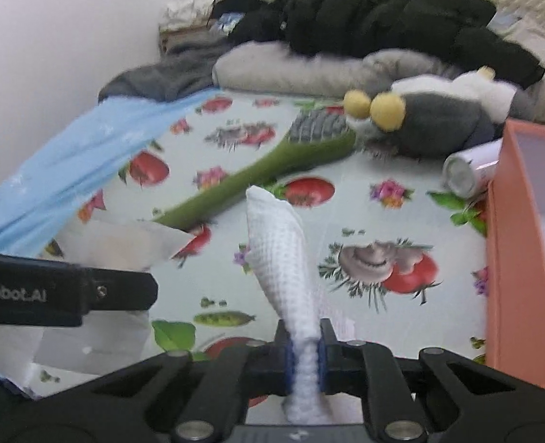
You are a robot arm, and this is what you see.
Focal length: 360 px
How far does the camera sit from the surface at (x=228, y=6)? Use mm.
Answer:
1710 millimeters
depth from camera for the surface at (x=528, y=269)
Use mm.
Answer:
200 millimeters
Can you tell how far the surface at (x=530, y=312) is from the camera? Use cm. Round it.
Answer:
18 centimeters
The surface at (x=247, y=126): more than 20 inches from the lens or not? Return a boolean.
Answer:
true
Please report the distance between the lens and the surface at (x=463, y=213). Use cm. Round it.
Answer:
40 centimeters
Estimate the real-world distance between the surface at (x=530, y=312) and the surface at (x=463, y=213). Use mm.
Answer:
248 millimeters
